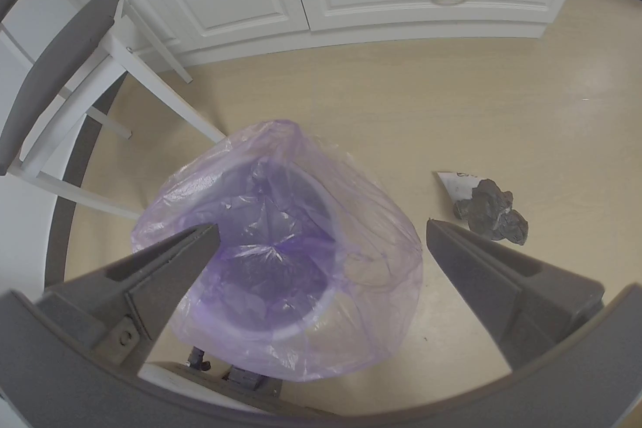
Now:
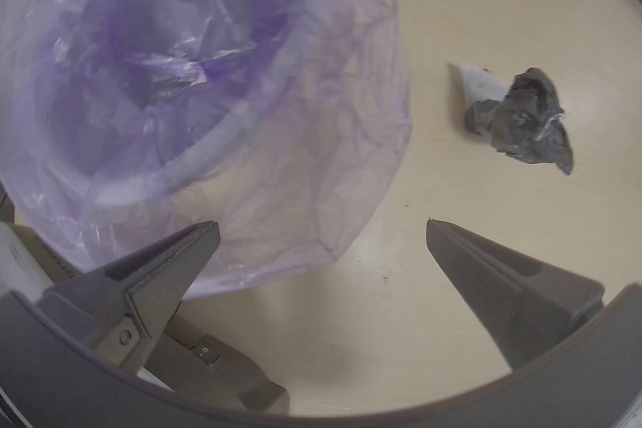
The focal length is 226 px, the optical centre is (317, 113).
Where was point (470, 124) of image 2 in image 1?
[457, 215]
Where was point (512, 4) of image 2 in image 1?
[475, 90]
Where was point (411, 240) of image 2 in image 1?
[437, 307]
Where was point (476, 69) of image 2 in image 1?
[451, 177]
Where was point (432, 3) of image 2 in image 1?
[410, 125]
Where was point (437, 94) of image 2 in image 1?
[429, 200]
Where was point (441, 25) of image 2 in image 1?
[421, 142]
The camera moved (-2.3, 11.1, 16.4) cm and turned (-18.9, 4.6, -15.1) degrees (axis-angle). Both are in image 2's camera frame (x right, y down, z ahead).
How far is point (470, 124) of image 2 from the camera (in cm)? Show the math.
In image 1: (457, 215)
Lens distortion: too large to triangulate
Depth ≈ 29.5 cm
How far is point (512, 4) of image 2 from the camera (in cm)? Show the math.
In image 1: (475, 90)
Lens distortion: too large to triangulate
Depth ≈ 37.0 cm
